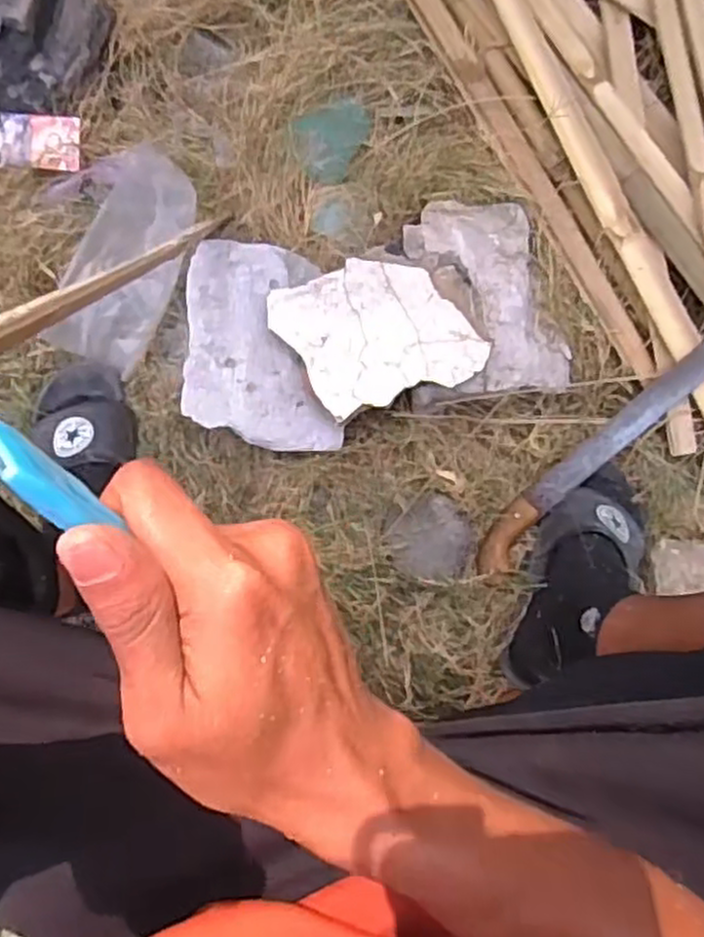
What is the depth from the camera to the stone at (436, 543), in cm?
73.3
